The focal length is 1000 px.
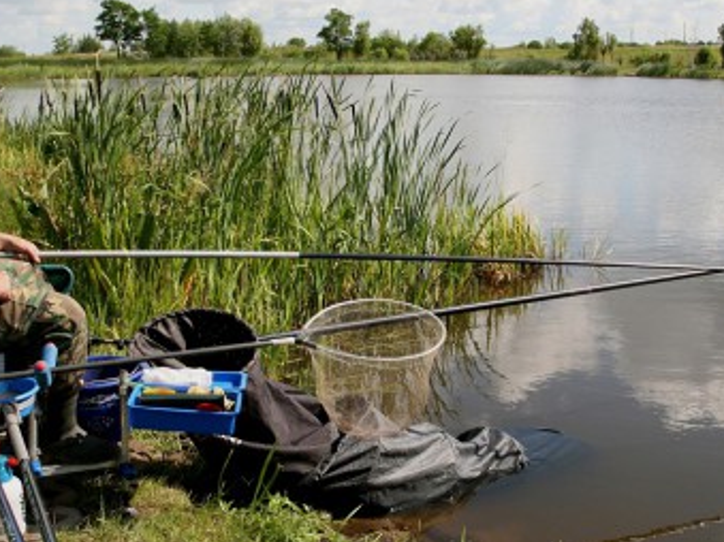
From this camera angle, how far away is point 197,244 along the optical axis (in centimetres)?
564

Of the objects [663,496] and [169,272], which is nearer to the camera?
[663,496]

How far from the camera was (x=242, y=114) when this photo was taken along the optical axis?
19.8 ft

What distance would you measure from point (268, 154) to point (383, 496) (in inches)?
105

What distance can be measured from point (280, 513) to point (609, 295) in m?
5.23

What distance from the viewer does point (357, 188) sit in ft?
21.6

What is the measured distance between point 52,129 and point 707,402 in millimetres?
4099

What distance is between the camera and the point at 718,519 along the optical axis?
426cm

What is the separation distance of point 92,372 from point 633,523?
2.29 meters

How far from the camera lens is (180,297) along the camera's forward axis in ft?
18.0

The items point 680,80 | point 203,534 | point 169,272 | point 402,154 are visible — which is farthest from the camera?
point 680,80

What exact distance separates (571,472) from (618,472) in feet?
0.77

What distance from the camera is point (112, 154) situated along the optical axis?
17.7ft

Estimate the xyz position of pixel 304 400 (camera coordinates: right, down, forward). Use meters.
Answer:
(-0.23, 0.51, 3.94)

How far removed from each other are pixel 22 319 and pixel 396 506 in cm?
167

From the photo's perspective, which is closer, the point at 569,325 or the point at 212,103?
the point at 212,103

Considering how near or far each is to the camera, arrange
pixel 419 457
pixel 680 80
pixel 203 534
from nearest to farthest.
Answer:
1. pixel 203 534
2. pixel 419 457
3. pixel 680 80

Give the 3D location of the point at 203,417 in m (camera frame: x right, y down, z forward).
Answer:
(-0.54, 0.50, 3.41)

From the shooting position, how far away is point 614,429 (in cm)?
524

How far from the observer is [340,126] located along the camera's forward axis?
654cm

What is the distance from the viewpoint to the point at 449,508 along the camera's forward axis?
13.7ft

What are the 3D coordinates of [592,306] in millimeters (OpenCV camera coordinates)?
(1806, 276, 7869)

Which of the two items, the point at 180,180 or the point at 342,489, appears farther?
the point at 180,180
